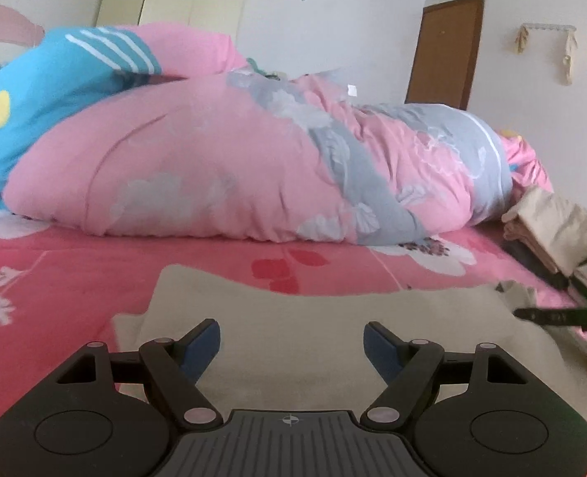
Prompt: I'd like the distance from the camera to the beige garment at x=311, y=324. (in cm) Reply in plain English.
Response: Along the camera's viewing axis, the beige garment at x=311, y=324 is 20 cm out.

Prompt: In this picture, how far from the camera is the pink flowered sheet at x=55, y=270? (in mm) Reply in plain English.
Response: The range from the camera to the pink flowered sheet at x=55, y=270 is 233 mm.

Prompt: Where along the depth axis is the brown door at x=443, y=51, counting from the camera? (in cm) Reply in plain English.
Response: The range from the camera to the brown door at x=443, y=51 is 204 cm.

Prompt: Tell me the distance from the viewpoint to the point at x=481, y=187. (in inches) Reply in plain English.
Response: The point at x=481, y=187 sits 23 in from the camera.

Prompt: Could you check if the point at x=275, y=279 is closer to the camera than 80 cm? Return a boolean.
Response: true

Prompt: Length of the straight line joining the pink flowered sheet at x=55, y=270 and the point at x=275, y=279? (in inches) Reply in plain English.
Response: The direct distance between the pink flowered sheet at x=55, y=270 and the point at x=275, y=279 works out to 9 in.

